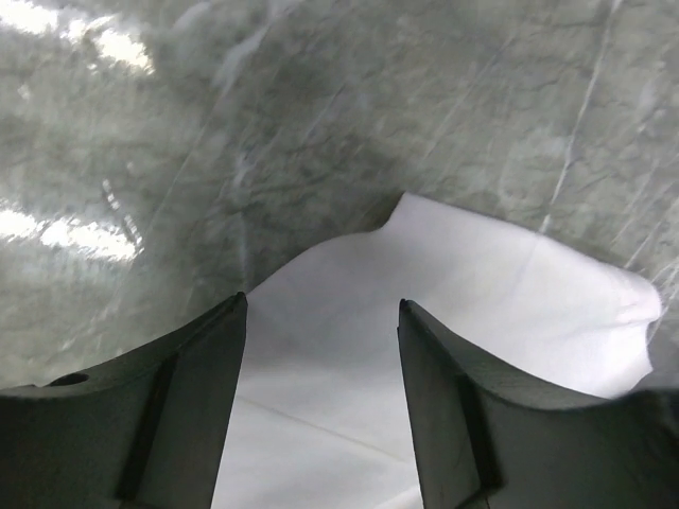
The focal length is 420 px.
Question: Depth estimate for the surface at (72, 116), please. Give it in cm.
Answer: 11.6 cm

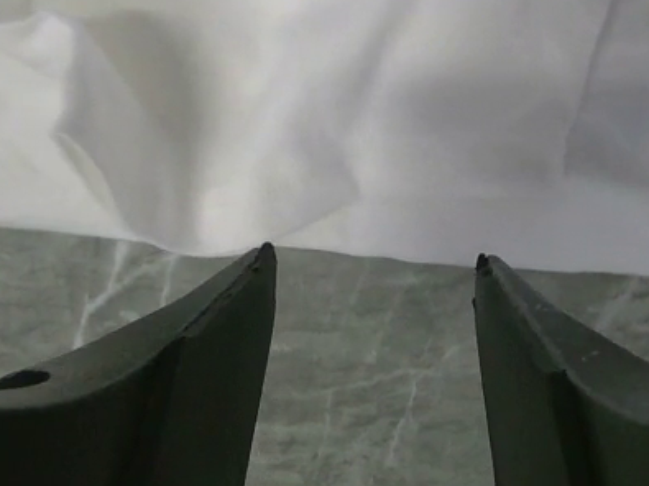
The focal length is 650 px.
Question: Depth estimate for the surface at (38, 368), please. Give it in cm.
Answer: 8.8 cm

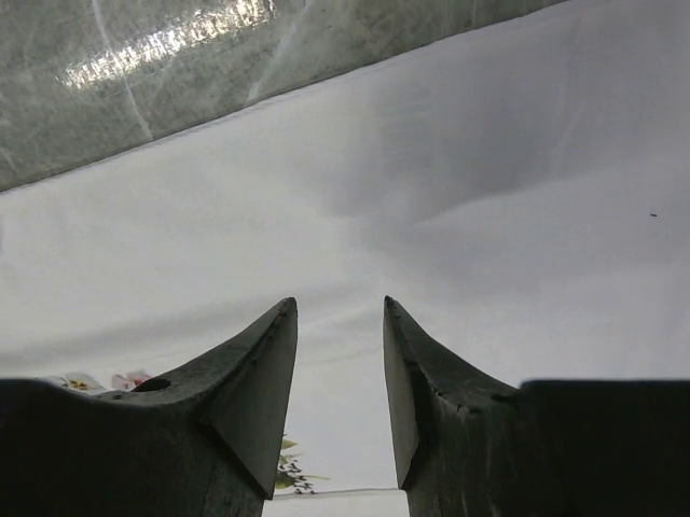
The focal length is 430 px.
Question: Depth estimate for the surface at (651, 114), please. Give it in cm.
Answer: 14.7 cm

